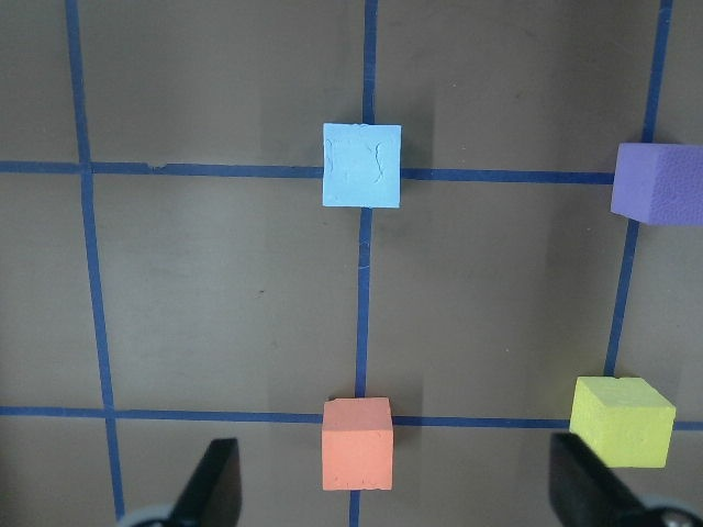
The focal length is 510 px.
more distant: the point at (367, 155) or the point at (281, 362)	the point at (281, 362)
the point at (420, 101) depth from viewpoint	43 cm
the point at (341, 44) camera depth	42 cm
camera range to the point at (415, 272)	46 cm
